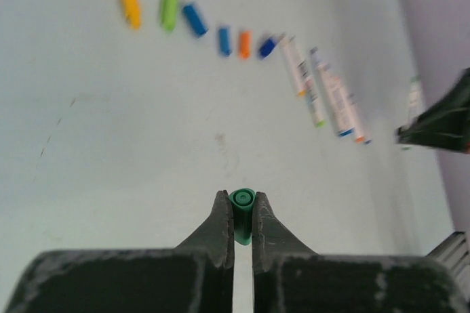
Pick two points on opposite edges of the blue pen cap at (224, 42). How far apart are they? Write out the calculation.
True size ≈ 3.4 cm
Endpoints: (222, 26), (226, 55)
Apparent size = sqrt((226 - 222)^2 + (55 - 26)^2) = 29 px
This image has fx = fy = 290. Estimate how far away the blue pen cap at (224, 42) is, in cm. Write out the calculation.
Depth = focal length * true size / apparent size = 290 * 3.4 / 29 = 34.0 cm
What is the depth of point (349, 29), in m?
0.516
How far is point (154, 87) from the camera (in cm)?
27.1
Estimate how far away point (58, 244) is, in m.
0.207
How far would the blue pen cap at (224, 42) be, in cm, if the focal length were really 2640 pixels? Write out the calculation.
Depth = focal length * true size / apparent size = 2640 * 3.4 / 29 = 309.5 cm
